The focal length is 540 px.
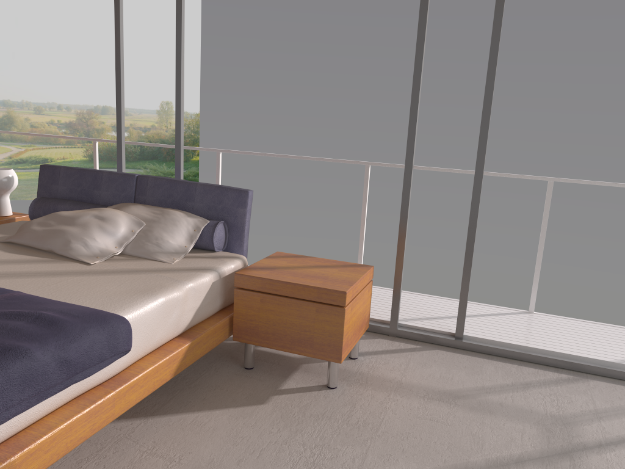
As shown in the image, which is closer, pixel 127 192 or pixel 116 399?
pixel 116 399

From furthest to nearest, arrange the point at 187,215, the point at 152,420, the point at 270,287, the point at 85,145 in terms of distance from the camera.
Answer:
1. the point at 85,145
2. the point at 187,215
3. the point at 270,287
4. the point at 152,420

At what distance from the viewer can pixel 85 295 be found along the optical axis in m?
2.40

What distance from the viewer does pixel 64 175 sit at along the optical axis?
3809 mm

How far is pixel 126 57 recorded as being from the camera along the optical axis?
70.7ft

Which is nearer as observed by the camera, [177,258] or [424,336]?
[177,258]

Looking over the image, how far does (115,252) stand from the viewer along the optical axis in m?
3.02

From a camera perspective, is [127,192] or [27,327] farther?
[127,192]

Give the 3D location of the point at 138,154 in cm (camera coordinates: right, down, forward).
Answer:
(-724, -332, 2257)

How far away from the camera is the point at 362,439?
2.43 m

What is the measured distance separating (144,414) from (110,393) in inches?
18.5

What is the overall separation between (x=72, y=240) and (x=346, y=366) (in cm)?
170

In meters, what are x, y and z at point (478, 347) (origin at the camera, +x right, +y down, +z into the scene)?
(1.05, 0.71, 3.43)

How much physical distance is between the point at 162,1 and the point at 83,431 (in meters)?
22.8

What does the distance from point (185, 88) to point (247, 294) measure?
21690 millimetres

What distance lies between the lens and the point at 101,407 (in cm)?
206

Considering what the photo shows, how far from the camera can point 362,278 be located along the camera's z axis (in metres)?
2.95

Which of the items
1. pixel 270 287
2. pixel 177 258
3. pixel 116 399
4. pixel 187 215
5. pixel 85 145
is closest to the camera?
pixel 116 399

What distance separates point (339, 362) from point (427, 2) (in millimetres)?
2120

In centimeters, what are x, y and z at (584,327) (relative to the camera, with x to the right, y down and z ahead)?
(190, 65, 379)

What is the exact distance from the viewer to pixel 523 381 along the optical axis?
3082mm

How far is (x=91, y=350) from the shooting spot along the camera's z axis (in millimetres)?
2001

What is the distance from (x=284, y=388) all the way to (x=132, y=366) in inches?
33.5
